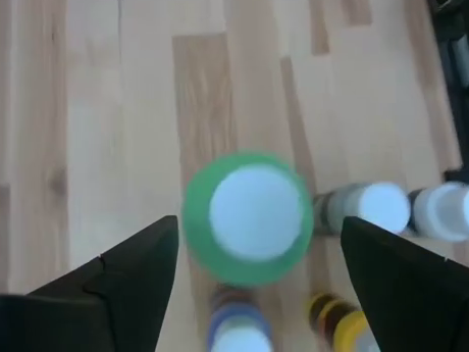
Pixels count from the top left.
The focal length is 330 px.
> If the picture were gradually cropped from its right side, which of the white cap at column 257, row 209 or the bottle at column 463, row 212 would survive longer?
The white cap.
> If the bottle at column 463, row 212 were picked up and set down right beside the white cap at column 257, row 209, would it have moved mostly toward the camera or away from the camera?
Toward the camera.
> Shifting the white cap at column 257, row 209 which way, left or right in the camera view, would widen the horizontal gap between it and the bottle at column 463, row 212?
Left.
